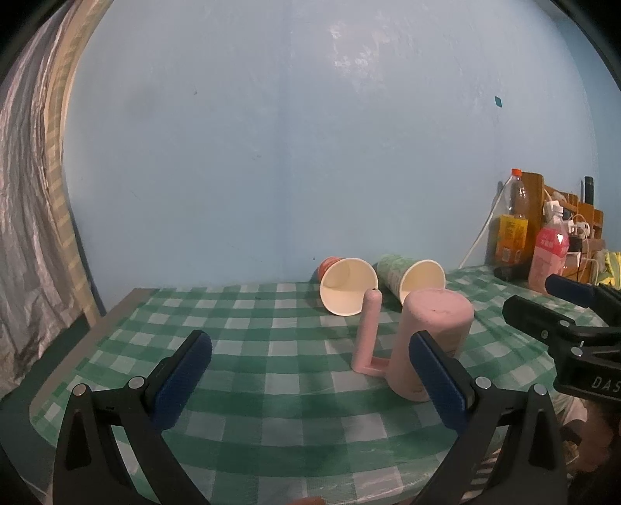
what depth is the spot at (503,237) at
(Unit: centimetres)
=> 44.8 cm
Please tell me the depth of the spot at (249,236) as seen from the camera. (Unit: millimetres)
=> 428 mm
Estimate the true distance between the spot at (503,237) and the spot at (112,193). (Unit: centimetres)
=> 90.3 cm
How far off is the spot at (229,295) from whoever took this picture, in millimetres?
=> 409 mm
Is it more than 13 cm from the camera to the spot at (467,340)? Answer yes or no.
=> yes
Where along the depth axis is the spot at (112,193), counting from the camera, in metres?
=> 0.357 m
